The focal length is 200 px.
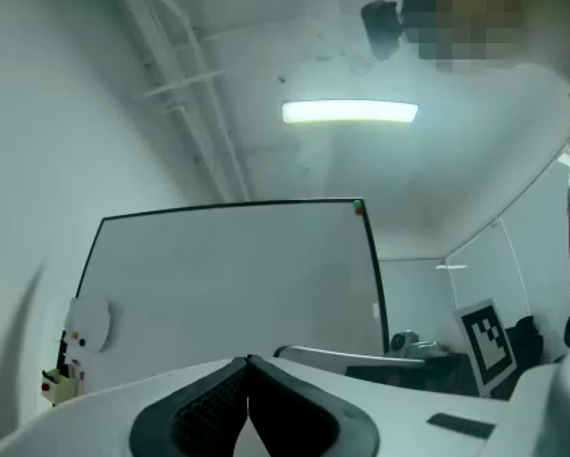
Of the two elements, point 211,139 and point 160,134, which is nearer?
point 160,134

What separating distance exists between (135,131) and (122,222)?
1.341 metres

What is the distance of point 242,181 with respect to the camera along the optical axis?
3.283 meters

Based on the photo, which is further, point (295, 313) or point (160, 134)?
point (160, 134)

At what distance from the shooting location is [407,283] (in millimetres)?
3991

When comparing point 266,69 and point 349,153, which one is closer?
point 266,69

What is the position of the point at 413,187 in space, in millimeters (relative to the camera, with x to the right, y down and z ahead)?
(2319, -765, 3544)

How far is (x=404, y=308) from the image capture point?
370.6cm

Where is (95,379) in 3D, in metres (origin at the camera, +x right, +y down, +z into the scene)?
(-0.656, 0.535, 0.405)

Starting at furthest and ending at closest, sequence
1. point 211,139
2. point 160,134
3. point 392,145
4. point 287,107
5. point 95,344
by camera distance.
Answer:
point 392,145 → point 211,139 → point 160,134 → point 287,107 → point 95,344

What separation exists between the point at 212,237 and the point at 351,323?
0.563 meters

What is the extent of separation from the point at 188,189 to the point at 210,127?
35.75 inches

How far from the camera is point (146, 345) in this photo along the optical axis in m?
0.502

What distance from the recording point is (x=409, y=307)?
371.8 cm

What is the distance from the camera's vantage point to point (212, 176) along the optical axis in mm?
2870

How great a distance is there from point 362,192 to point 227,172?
2.336 meters

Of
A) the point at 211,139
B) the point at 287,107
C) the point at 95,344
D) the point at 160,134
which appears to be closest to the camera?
the point at 95,344

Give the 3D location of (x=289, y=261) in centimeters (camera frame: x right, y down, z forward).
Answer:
(1.8, 11.1, 68.6)

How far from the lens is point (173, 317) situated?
0.565m

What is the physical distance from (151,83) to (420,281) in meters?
5.583

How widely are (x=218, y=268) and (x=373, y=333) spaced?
0.542 m

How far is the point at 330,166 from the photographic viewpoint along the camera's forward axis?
3.284 m

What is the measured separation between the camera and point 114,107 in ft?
4.088
